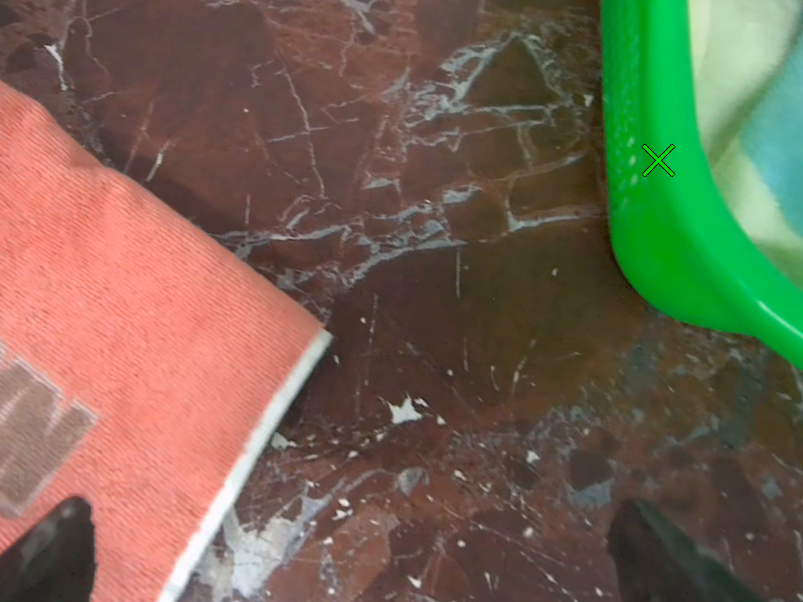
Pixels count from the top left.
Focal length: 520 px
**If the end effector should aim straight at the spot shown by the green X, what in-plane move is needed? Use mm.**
Right by 86 mm; up by 39 mm

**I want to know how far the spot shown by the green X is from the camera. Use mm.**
140 mm

